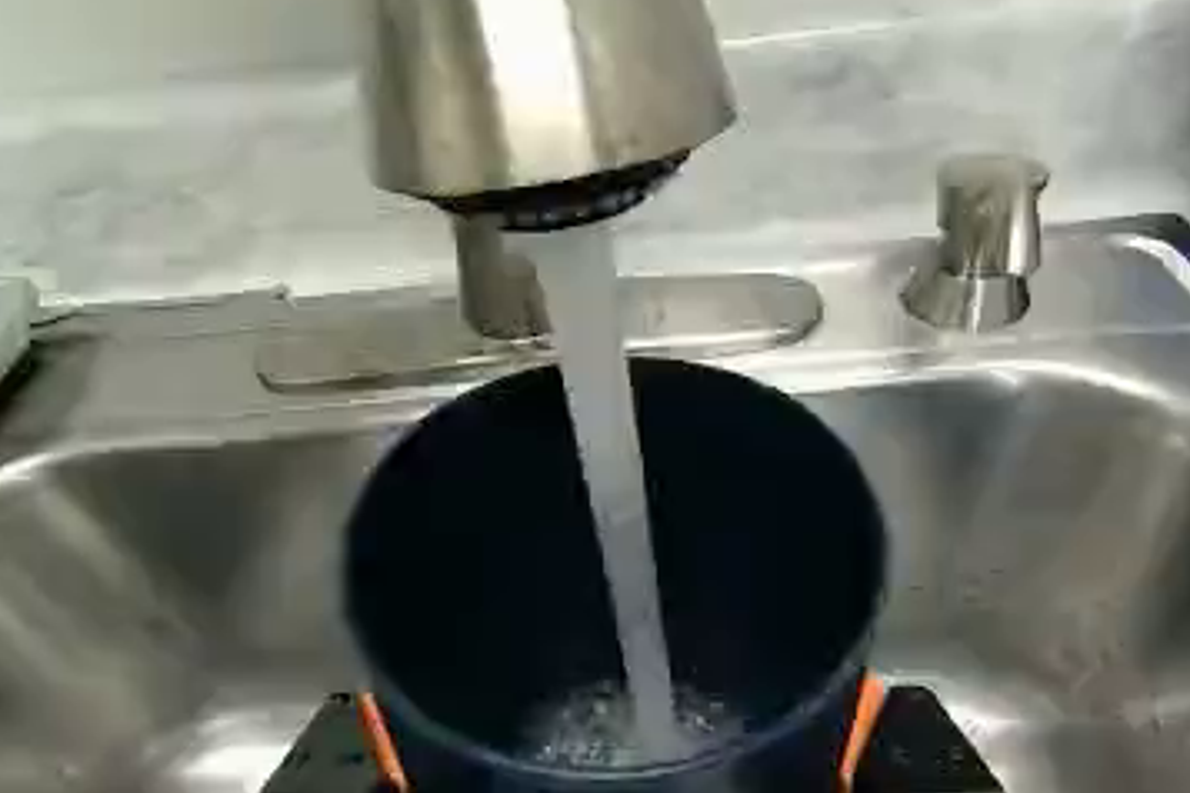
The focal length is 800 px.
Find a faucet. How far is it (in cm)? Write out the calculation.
Location: (971, 278)
Opposite edges: (942, 233), (1039, 257)
Apparent span = √((1039 - 942)² + (257 - 233)²) = 100 px
Physical span ≈ 4.1 cm
Distance from the camera = focal length · physical span / apparent span = 800 · 4.1 / 100 = 32.8 cm
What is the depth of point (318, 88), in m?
0.374
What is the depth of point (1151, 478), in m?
0.323
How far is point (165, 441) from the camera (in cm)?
35.5
